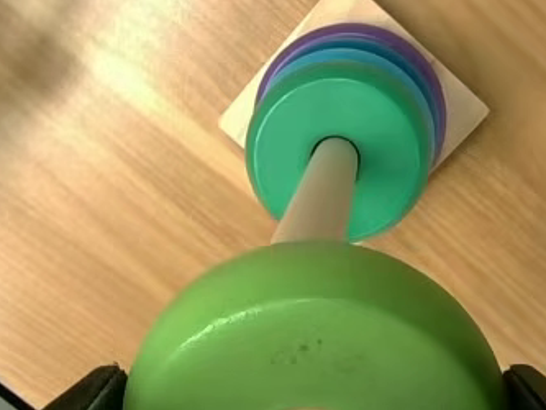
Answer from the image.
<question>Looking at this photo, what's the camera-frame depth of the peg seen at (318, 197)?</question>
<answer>about 15.4 centimetres</answer>
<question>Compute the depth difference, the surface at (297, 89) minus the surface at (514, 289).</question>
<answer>about -10.9 centimetres</answer>
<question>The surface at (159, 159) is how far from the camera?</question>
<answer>about 30.9 centimetres</answer>
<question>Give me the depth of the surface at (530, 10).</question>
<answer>about 26.2 centimetres</answer>
